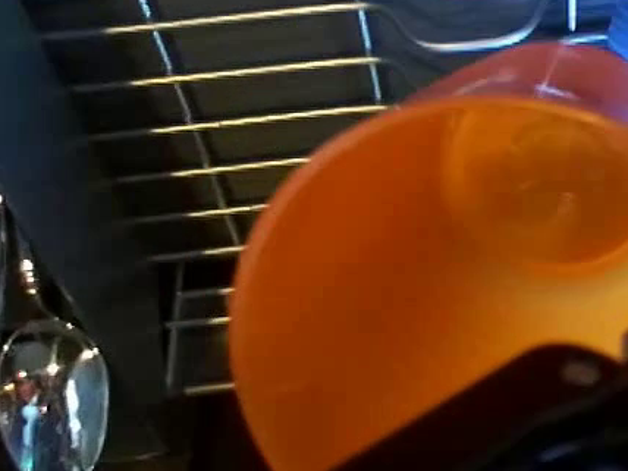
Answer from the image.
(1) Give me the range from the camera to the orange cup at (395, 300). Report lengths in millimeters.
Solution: Approx. 207 mm.
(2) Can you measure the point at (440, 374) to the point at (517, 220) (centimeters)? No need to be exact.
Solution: Approx. 4 cm.
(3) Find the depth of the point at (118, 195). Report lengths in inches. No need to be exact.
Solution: Approx. 23 in.
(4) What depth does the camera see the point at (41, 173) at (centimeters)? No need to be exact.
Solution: Approx. 50 cm.
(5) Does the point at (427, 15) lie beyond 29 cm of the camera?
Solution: Yes.
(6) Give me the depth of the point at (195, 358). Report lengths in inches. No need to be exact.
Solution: Approx. 24 in.
